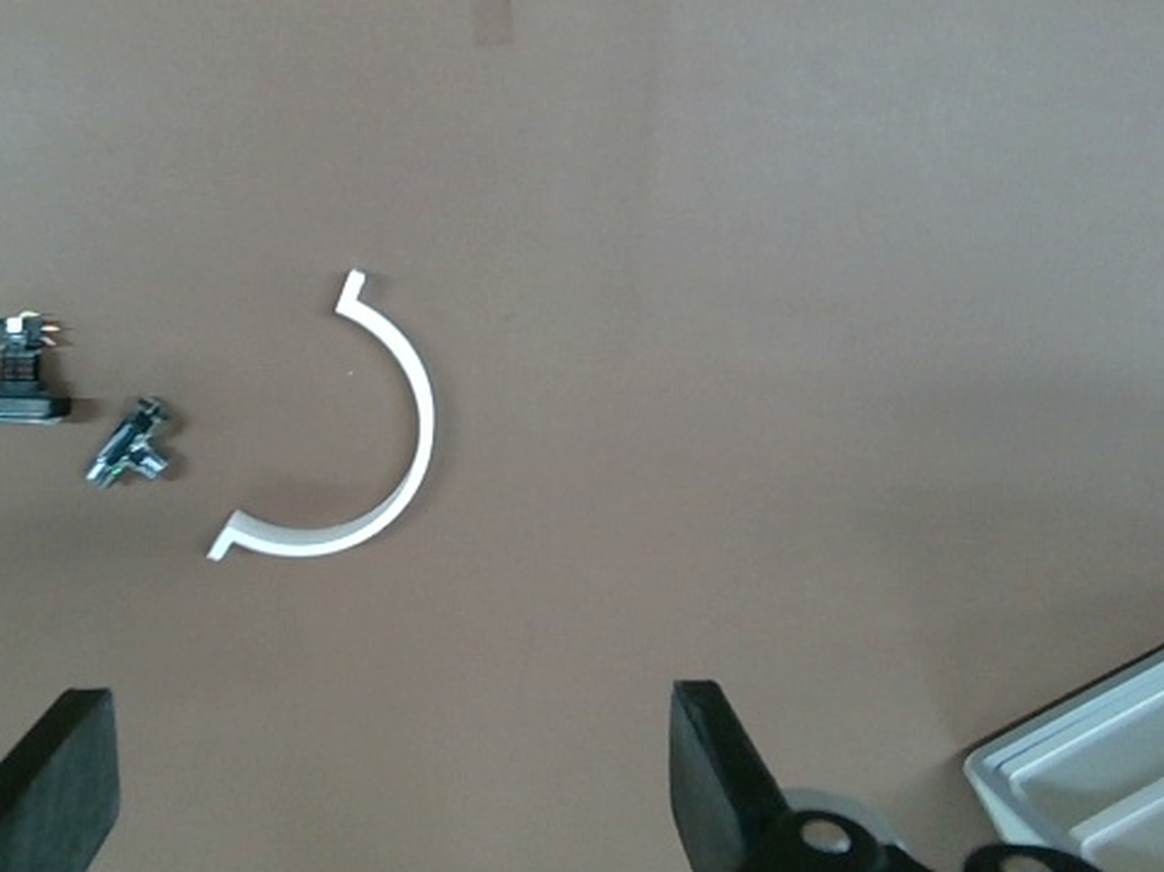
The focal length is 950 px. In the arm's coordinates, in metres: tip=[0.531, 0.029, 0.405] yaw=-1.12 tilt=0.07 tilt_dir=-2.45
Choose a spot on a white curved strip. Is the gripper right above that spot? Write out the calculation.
White curved strip: pixel (424, 423)
Where the gripper would land: (428, 348)
Error right in the picture ≈ -0.004 m
Error up in the picture ≈ -0.045 m
Picture right, in the arm's axes = (cos(yaw), sin(yaw)) = (cos(-1.12), sin(-1.12)) = (0.436, -0.900)
Picture up, in the arm's axes = (-sin(yaw), cos(yaw)) = (0.900, 0.436)
Move = error right · picture right + error up · picture up = -0.004 · (0.436, -0.900) + (-0.045) · (0.900, 0.436) = (-0.042, -0.016) m
Target = tip + move = (0.531, 0.029) + (-0.042, -0.016) = (0.489, 0.013) m
Distance to move = √((-0.042)² + (-0.016)²) = 0.045 m
Lined up (within 0.02 m)? 0.045 ≥ 0.02, so no
